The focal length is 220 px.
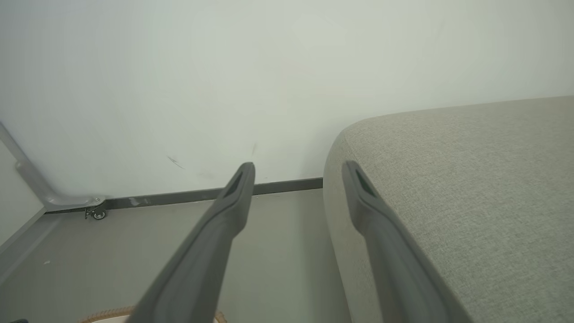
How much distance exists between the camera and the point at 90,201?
2.572 ft

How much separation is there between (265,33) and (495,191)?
562 mm

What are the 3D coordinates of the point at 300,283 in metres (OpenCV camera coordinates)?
(0.035, 0.279, 0.564)

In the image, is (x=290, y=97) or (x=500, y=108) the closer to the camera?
(x=500, y=108)

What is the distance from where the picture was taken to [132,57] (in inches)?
22.55

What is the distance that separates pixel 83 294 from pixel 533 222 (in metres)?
0.919

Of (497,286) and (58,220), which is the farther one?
(58,220)

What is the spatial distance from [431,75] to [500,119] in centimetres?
31.9

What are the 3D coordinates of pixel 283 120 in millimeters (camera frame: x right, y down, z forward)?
(-12, -170, 681)

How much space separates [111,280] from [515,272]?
839mm

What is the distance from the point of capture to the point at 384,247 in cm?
6.7

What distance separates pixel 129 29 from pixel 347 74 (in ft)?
1.875

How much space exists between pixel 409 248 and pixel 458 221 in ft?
0.693

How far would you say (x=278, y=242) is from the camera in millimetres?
671

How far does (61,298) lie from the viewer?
1.849 feet

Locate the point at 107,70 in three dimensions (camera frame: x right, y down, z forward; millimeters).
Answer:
(-489, -285, 588)

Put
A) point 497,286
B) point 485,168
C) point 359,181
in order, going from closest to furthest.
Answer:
point 359,181, point 497,286, point 485,168

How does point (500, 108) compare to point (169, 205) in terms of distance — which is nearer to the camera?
point (500, 108)

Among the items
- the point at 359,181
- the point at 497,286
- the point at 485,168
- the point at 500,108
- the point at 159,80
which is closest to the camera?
the point at 359,181

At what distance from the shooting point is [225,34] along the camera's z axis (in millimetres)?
549

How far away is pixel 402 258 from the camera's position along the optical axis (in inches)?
2.47

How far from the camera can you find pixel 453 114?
0.402 m

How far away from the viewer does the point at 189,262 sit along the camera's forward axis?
0.064 m
